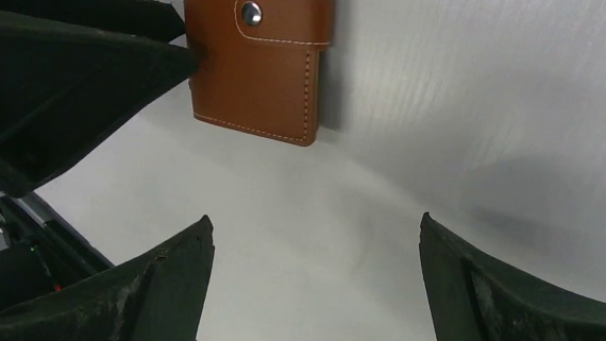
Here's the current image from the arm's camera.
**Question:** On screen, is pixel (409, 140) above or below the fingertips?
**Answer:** above

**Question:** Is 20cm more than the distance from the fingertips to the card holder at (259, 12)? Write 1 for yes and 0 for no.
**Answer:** 1

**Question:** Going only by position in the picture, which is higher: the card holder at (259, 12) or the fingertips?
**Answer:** the card holder at (259, 12)

